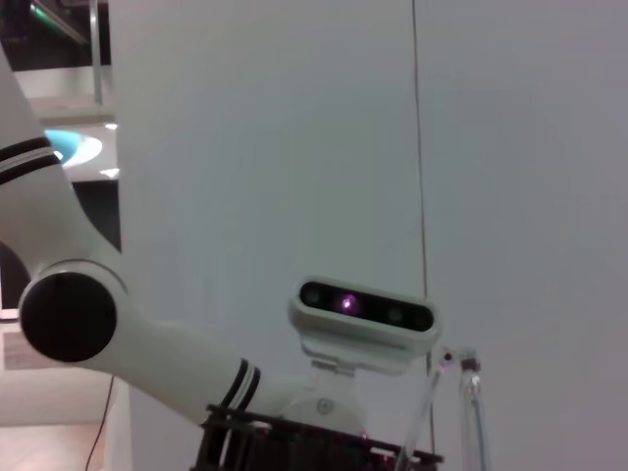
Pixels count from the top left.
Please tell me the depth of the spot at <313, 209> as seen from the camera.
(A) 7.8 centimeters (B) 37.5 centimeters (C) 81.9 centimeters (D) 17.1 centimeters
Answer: C
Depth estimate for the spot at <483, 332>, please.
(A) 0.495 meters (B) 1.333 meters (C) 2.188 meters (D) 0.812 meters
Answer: D
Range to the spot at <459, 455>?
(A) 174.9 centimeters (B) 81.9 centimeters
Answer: B
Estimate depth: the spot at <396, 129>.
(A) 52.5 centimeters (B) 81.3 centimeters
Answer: B
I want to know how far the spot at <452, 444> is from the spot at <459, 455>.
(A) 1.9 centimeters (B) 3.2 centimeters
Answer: A
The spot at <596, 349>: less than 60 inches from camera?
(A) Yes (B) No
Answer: A
